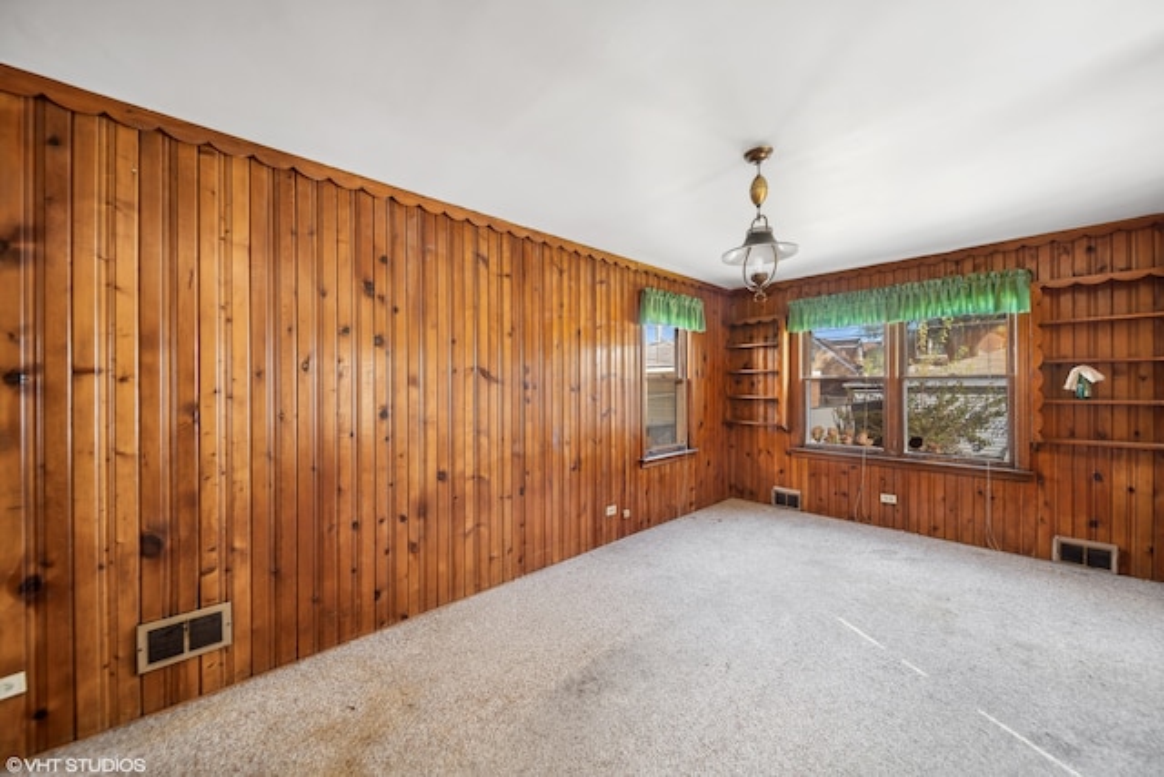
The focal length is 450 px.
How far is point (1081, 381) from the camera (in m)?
3.295
